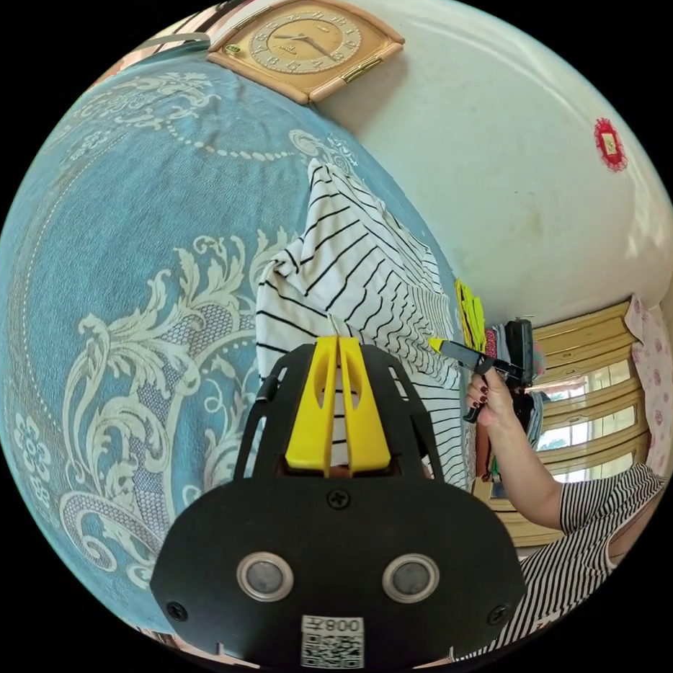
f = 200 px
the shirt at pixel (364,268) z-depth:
0.42 m.
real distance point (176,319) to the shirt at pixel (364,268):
0.36 m.
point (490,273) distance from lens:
1.42 m.
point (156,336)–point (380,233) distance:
0.58 m.
